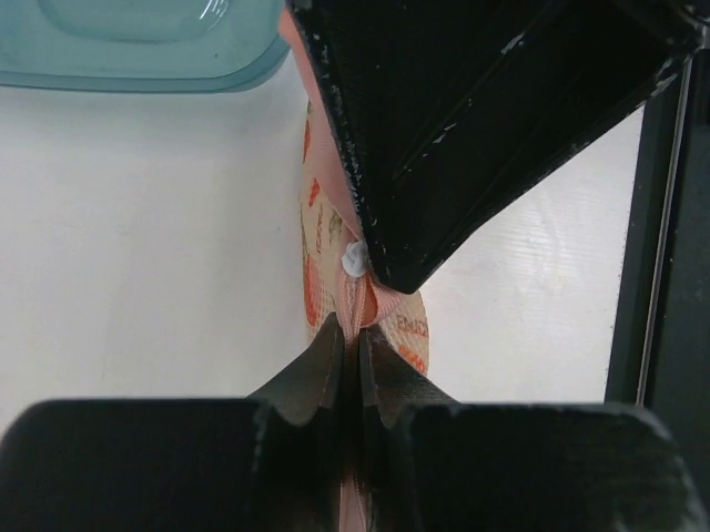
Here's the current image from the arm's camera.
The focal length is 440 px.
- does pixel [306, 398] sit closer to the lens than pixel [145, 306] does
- yes
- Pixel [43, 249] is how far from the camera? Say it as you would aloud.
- thirty-nine centimetres
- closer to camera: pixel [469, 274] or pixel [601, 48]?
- pixel [601, 48]
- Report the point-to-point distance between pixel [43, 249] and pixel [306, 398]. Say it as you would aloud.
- forty-two centimetres
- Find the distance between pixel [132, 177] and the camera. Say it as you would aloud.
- thirty-nine centimetres
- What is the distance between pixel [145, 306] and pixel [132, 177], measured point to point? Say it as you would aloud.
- twelve centimetres
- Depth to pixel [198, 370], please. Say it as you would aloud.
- thirty-eight centimetres
